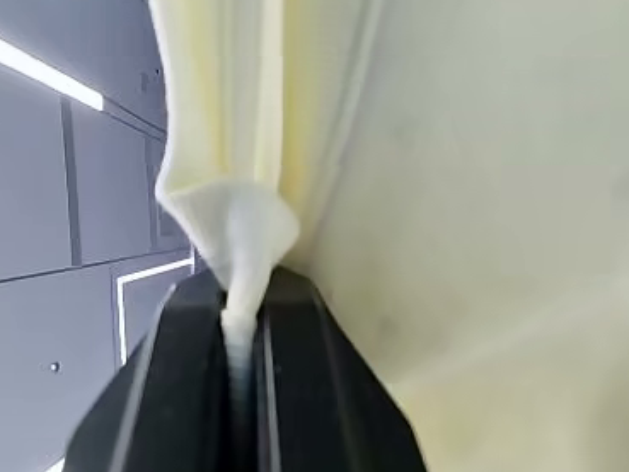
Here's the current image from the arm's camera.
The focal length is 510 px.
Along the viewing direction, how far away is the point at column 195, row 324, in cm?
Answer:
6.5
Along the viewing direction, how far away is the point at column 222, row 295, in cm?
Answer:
7.3
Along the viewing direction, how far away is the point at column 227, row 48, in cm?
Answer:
7.9
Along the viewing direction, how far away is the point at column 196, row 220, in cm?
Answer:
7.3
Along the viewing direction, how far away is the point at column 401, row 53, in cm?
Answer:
9.3
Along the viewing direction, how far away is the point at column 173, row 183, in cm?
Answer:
8.0
